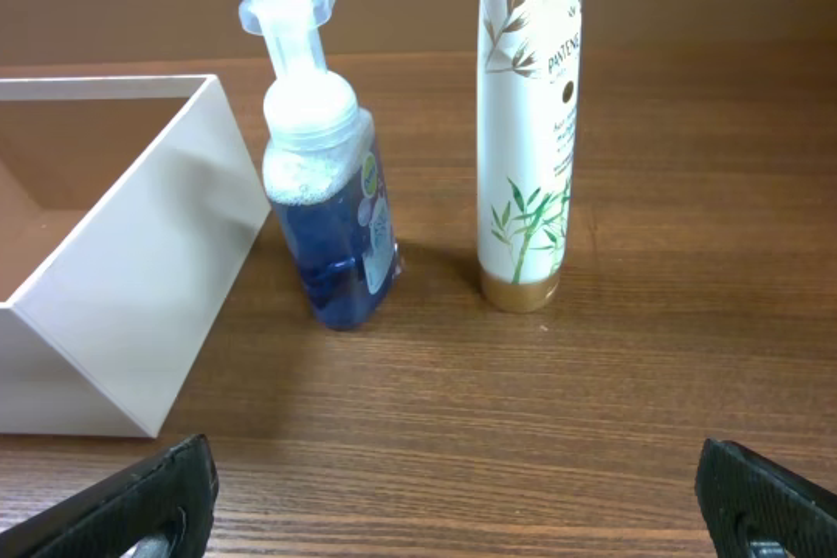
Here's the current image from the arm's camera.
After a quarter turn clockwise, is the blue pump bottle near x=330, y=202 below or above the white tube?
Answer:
above
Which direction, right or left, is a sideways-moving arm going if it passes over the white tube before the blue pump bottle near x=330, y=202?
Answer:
left
